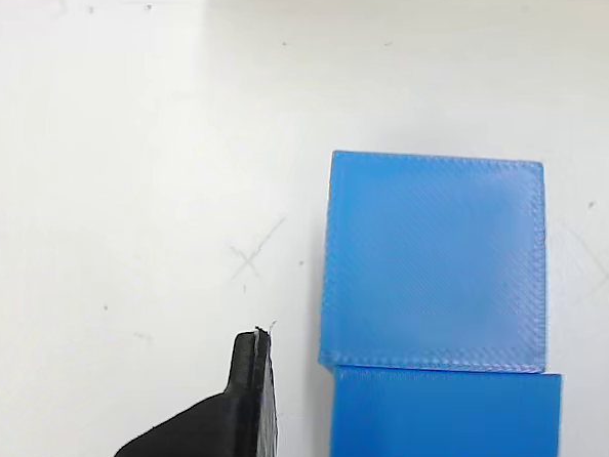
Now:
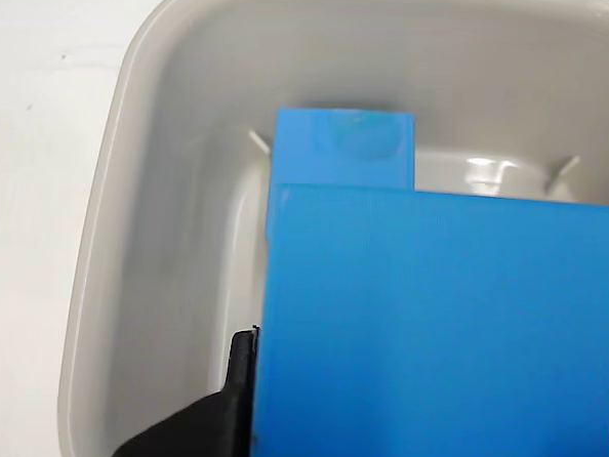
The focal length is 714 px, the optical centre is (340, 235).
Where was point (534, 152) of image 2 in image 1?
out of view
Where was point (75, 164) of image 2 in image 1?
out of view
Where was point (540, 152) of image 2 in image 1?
out of view
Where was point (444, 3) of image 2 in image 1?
out of view
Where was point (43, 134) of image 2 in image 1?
out of view
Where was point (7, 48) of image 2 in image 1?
out of view
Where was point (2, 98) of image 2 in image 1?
out of view
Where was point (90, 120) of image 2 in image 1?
out of view
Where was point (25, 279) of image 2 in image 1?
out of view
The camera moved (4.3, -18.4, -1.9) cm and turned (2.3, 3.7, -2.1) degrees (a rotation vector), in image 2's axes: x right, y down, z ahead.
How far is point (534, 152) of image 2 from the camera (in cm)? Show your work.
Match in image 1: out of view, so can't triangulate
Depth by eye ≈ 27.7 cm
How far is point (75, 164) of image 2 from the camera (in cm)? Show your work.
Match in image 1: out of view, so can't triangulate
Depth by eye ≈ 28.9 cm
